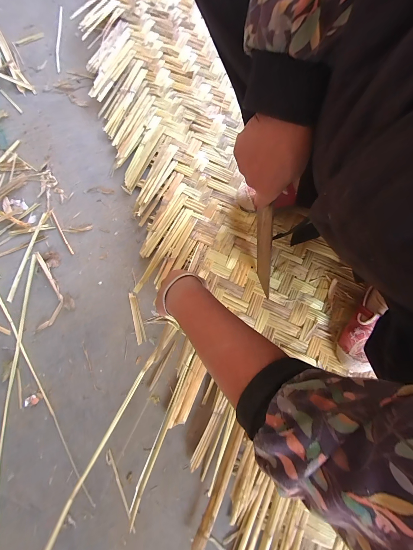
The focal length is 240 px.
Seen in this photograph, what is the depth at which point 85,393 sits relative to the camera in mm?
458

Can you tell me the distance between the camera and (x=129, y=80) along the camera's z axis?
586 mm

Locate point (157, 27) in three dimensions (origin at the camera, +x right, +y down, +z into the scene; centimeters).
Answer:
(-12.7, -64.0, 60.9)

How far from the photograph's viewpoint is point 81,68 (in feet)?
1.982

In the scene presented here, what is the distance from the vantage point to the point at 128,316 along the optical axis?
49.4 cm

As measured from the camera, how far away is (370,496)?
0.393 feet

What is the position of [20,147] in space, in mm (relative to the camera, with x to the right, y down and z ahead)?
(-443, -305, 561)

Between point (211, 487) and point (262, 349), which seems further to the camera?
point (211, 487)

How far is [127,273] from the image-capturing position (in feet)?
1.676

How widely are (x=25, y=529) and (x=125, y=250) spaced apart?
53.2 centimetres

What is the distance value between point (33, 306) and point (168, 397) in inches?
13.25

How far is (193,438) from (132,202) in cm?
50.5

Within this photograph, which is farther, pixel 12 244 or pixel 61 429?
pixel 12 244

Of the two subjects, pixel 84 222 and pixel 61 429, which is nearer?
pixel 61 429

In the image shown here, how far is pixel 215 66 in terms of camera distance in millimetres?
584

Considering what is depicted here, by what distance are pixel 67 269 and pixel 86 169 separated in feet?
0.803

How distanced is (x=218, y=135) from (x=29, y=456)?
765mm

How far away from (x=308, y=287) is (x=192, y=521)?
0.480 metres

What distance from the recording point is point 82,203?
53.9cm

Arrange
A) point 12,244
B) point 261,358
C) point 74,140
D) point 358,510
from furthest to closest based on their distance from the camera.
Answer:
point 74,140 → point 12,244 → point 261,358 → point 358,510

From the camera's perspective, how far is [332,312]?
479 mm

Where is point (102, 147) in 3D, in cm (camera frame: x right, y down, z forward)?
(-25.0, -30.5, 56.6)

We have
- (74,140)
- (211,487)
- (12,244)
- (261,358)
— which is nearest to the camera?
(261,358)
